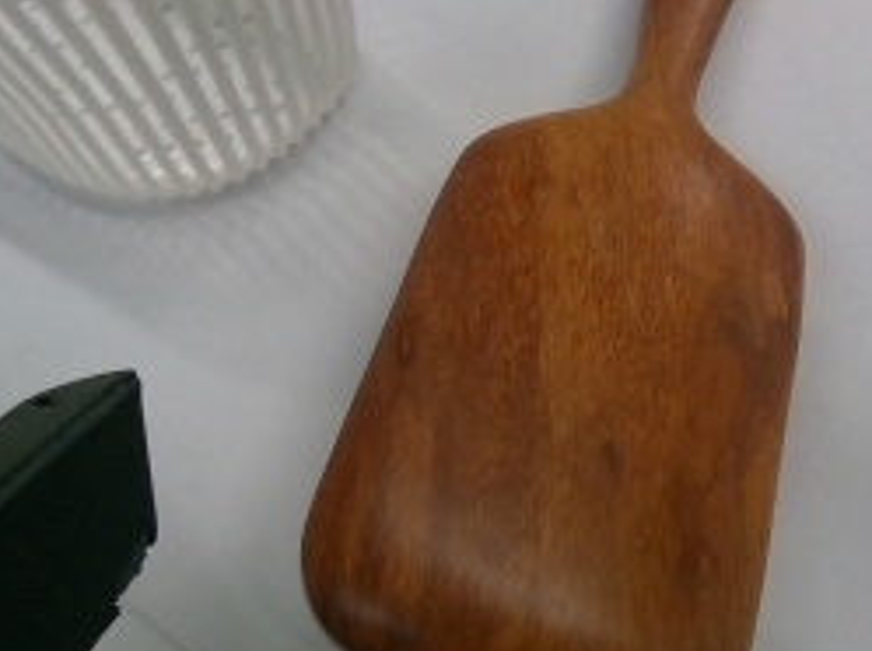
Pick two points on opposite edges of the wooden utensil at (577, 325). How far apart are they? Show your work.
Actual size ≈ 8.0 cm
Endpoints: (400, 290), (788, 367)
Apparent size = √((788 - 400)² + (367 - 290)²) = 396 px
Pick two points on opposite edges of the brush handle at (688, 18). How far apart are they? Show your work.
Actual size ≈ 2.0 cm
Endpoints: (647, 3), (719, 30)
Apparent size = √((719 - 647)² + (30 - 3)²) = 77 px
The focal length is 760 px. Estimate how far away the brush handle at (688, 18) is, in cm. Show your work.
Distance = focal length · actual size / apparent size = 760 · 2.0 / 77 = 19.7 cm
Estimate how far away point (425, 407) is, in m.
0.14
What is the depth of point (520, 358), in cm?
14.5
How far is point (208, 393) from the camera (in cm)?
19.7
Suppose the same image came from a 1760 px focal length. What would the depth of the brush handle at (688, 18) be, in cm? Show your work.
Distance = focal length · actual size / apparent size = 1760 · 2.0 / 77 = 45.7 cm
